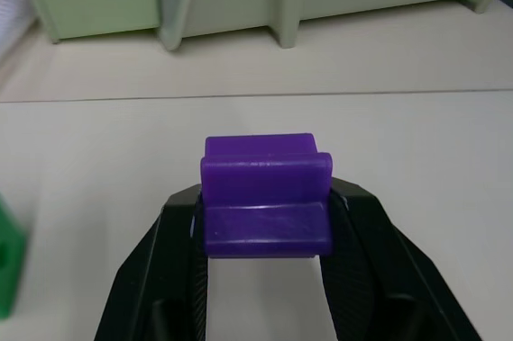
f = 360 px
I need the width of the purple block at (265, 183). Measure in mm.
roughly 29 mm
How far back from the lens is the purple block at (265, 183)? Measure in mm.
roughly 80 mm
